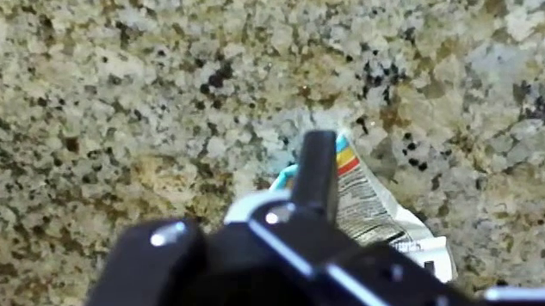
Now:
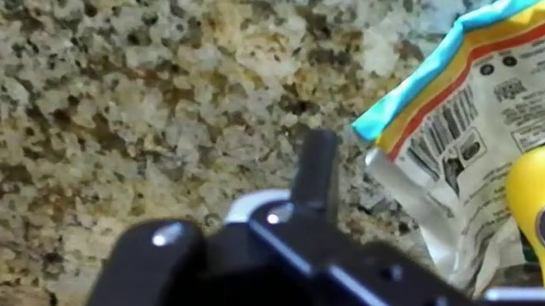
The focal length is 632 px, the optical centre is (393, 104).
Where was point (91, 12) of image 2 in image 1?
[58, 163]
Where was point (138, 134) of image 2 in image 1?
[90, 240]
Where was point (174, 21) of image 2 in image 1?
[112, 168]
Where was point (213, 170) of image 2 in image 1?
hidden
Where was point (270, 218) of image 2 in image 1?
on the gripper
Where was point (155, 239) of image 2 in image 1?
on the gripper
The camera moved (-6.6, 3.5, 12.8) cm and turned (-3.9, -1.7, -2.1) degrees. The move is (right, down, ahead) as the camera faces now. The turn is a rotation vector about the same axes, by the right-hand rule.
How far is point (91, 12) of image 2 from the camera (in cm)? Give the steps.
In image 1: (58, 163)
Lens distortion: small
With the camera's turn undone = (58, 163) rotated by (3.9, 1.7, 2.1) degrees = (82, 108)
Shift in y = 108 − 12 = 96 px
Pixels from centre = 108 − 104 = 4 px
Depth = (focal length × move down − pixels from centre × move ahead) / shift = (632 × 3.5 − 4 × 12.8) / 96 = (2212 − 51.2) / 96 = 2160.8 / 96 = 22.5 cm
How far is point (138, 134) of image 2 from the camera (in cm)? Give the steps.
In image 1: (90, 240)
Lens distortion: small
With the camera's turn undone = (90, 240) rotated by (3.9, 1.7, 2.1) degrees = (112, 184)
Shift in y = 184 − 134 = 50 px
Pixels from centre = 184 − 104 = 80 px
Depth = (focal length × move down − pixels from centre × move ahead) / shift = (632 × 3.5 − 80 × 12.8) / 50 = (2212 − 1024) / 50 = 1188 / 50 = 23.8 cm
